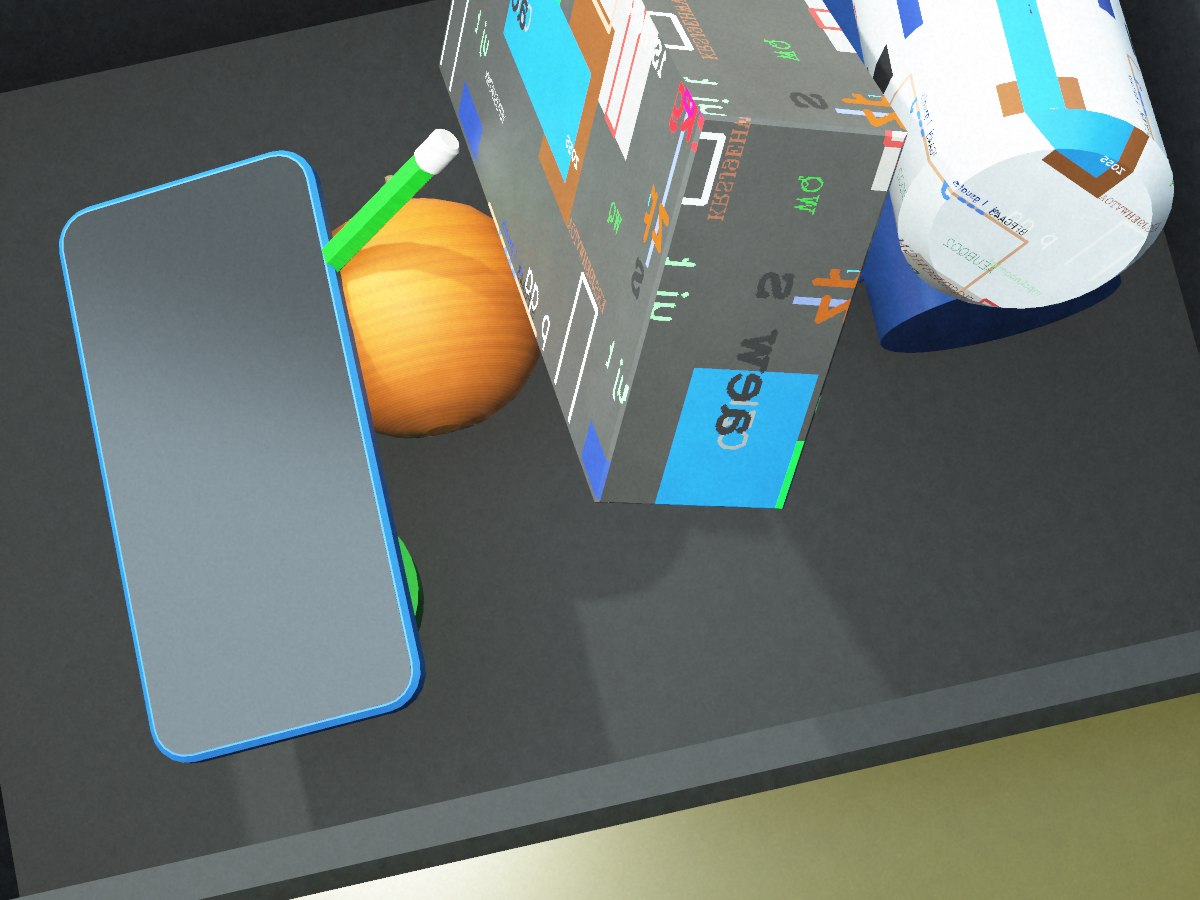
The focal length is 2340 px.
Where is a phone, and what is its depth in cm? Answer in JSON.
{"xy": [239, 461], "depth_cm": 61.1}
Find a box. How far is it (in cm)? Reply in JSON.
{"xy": [677, 222], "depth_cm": 44.3}
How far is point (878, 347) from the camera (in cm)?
68.0
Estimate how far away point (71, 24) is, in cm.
66.2
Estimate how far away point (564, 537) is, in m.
0.67
